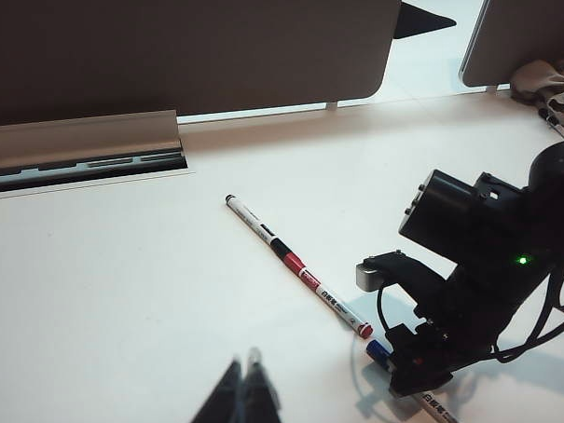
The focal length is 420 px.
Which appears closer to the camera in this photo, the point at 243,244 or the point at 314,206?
the point at 243,244

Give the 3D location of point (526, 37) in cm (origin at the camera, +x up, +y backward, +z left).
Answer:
(36.6, -88.7, -51.4)

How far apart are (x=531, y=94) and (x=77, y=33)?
0.901 m

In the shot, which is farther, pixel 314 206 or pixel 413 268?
pixel 314 206

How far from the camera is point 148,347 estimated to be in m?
0.461

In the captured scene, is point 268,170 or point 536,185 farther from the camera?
point 268,170

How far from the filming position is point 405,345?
0.387 meters

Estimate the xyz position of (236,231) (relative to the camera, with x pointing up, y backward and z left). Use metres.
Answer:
(-0.028, -0.601, 0.065)

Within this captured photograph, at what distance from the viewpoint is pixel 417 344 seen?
0.387 meters

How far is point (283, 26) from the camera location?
0.716 m

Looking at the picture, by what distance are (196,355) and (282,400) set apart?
0.340ft

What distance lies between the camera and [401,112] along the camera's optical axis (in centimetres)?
89.1

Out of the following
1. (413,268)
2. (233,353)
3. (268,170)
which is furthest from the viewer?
(268,170)

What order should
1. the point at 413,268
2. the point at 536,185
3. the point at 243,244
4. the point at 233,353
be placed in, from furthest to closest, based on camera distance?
1. the point at 243,244
2. the point at 233,353
3. the point at 413,268
4. the point at 536,185

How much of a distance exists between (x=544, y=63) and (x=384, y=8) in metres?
0.419

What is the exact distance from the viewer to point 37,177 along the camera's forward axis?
2.189ft

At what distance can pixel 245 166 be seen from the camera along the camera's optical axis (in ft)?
2.359

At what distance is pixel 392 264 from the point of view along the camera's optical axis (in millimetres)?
421

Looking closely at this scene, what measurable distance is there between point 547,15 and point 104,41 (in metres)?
0.850

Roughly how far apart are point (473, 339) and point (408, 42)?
1.050 meters

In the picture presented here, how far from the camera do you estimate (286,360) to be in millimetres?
458

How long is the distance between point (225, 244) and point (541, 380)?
1.320 ft

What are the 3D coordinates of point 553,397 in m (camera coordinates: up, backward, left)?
(-0.195, -0.441, -0.284)
